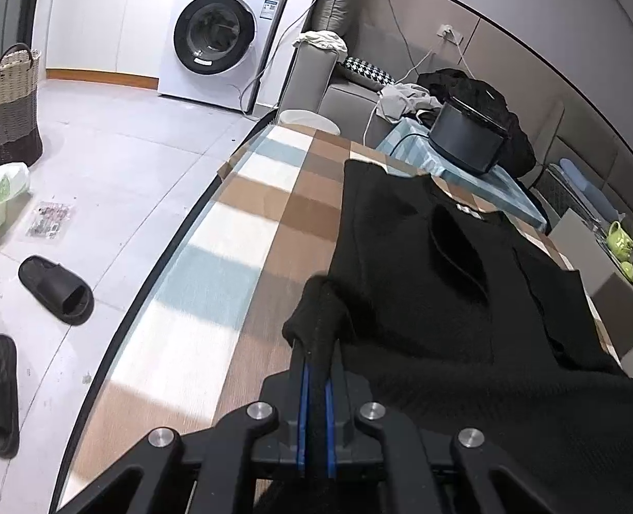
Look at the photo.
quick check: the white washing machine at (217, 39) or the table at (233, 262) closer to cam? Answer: the table
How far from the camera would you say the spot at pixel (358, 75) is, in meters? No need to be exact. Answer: 1.75 meters
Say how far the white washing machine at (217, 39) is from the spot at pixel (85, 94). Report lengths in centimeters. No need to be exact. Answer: 108 centimeters
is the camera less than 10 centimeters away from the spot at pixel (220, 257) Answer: no
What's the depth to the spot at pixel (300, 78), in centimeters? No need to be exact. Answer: 164 centimeters
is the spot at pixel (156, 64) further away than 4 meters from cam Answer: no
